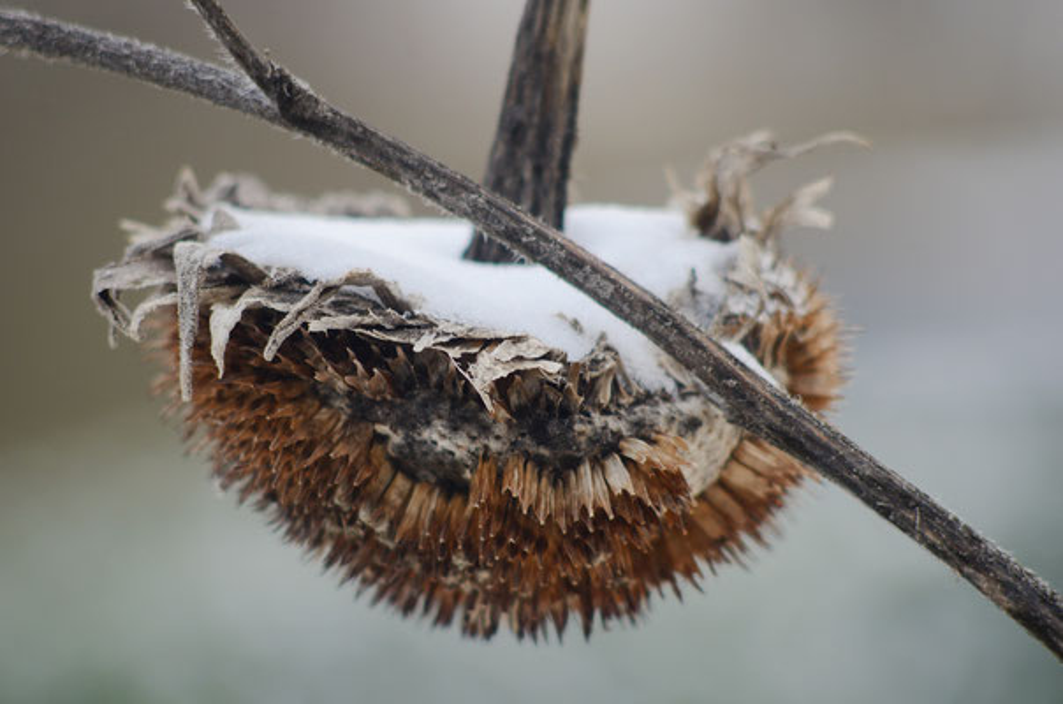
The brown dried husk, length end to end? -> 0.100 metres
Report the depth value at the brown dried husk. -> 0.166 metres
